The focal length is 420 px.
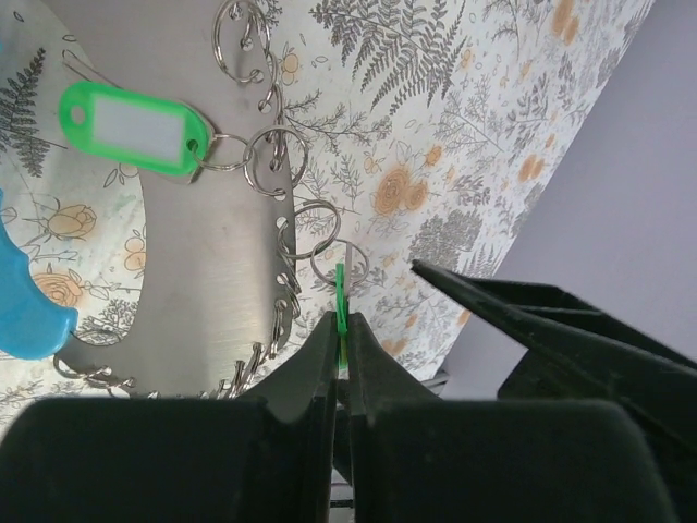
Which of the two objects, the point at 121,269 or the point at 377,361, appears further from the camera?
the point at 121,269

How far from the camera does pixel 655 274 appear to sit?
61.0 cm

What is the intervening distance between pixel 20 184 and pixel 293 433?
0.614 ft

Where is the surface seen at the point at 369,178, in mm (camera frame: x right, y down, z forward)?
(14, -69, 330)

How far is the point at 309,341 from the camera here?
0.374ft

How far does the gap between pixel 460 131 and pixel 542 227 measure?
1.239 feet

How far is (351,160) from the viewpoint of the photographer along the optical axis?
1.002 ft

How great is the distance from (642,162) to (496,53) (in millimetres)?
406

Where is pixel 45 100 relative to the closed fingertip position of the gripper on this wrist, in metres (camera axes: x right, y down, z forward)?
(-0.115, -0.083, 0.014)

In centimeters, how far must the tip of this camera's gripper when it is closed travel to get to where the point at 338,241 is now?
19.0

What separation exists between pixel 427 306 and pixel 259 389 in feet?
1.55

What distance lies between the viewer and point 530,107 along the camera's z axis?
1.553 feet

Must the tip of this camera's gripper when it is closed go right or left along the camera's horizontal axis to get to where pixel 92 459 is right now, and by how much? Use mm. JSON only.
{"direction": "left", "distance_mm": 16}

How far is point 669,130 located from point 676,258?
190mm

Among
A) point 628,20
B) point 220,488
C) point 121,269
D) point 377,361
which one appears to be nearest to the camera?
point 220,488

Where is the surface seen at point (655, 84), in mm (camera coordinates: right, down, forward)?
(458, -275, 630)

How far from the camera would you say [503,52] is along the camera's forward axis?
37.8 centimetres

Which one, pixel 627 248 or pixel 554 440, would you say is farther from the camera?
pixel 627 248

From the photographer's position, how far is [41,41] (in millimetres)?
154

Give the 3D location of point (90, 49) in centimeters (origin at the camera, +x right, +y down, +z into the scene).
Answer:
(-10.2, -8.5, 16.4)

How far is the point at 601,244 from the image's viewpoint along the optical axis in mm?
650

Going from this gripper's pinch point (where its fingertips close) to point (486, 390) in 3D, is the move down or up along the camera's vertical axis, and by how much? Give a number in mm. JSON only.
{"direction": "down", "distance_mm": 198}

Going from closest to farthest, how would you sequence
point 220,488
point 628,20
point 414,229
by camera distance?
point 220,488, point 414,229, point 628,20

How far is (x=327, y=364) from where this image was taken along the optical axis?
9.7 cm

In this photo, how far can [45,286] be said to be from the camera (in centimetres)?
19.7

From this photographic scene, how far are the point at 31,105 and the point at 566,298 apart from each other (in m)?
0.24

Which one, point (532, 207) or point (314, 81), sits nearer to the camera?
point (314, 81)
